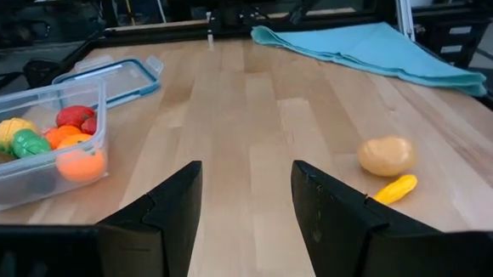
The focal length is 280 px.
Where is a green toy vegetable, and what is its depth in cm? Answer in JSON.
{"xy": [31, 144], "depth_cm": 30.2}
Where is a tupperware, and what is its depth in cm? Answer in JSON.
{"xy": [15, 183], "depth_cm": 27.0}
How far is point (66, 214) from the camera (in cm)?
28.4
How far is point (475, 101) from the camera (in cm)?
38.5
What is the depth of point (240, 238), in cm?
24.7
